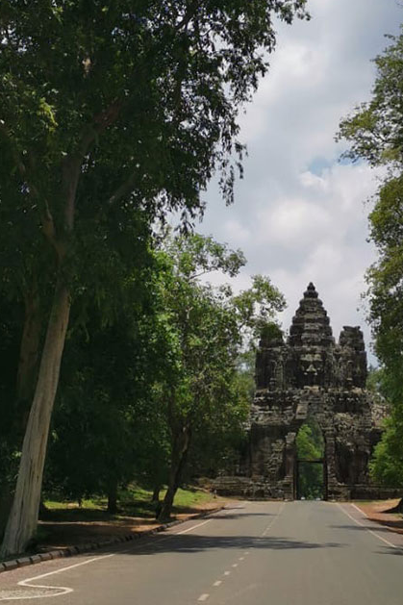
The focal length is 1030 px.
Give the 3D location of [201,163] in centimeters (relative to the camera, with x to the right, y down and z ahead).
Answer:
(-1, -384, 2821)

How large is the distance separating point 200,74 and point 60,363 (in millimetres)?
8533

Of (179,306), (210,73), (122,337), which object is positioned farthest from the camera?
(179,306)

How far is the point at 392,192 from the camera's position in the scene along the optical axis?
41187 millimetres

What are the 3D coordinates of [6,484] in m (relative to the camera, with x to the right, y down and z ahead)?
(-5.19, 4.79, 28.75)

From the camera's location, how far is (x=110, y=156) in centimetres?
2582

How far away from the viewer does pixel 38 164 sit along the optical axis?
22.8 metres

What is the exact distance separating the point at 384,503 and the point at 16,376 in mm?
52640

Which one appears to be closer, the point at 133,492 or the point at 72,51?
the point at 72,51

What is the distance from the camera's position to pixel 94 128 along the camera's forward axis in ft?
83.9

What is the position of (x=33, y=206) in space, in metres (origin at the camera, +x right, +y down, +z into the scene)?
(-3.92, -2.27, 24.16)

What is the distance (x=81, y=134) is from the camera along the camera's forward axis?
24009mm

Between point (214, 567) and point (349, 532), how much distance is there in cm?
1875

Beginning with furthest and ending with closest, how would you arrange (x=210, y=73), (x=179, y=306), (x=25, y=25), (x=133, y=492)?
(x=133, y=492) → (x=179, y=306) → (x=210, y=73) → (x=25, y=25)

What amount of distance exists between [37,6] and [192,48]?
586cm

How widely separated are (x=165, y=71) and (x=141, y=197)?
3.50 metres

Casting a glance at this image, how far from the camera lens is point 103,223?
25843 millimetres

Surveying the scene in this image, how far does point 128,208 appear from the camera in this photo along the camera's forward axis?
2727 cm

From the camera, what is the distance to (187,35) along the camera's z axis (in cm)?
2686

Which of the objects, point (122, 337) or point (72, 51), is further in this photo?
point (122, 337)

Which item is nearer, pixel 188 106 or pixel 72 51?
pixel 72 51

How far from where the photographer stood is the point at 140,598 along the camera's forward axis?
53.4 ft

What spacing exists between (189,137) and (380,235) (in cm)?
1622
